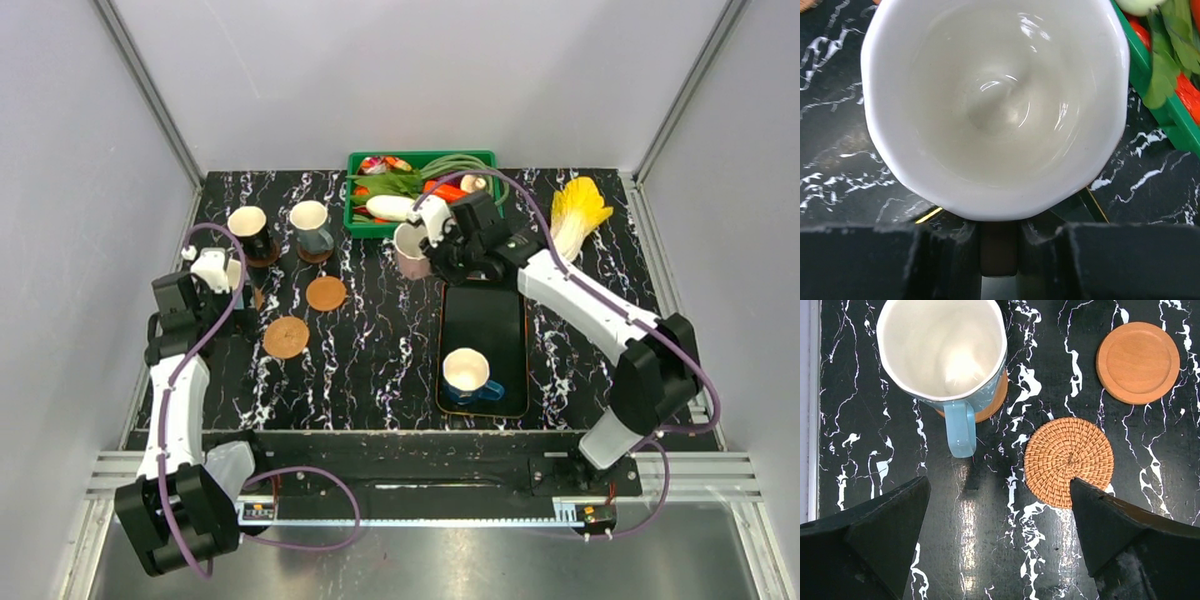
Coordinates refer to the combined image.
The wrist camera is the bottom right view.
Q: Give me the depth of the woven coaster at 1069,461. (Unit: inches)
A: The depth is 10.3 in.
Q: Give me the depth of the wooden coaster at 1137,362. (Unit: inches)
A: The depth is 10.4 in.
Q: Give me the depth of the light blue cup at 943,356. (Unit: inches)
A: The depth is 9.6 in.
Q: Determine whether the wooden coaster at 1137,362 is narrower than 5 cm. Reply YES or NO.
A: NO
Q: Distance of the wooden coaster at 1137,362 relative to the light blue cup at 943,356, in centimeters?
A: About 20.8 cm apart.
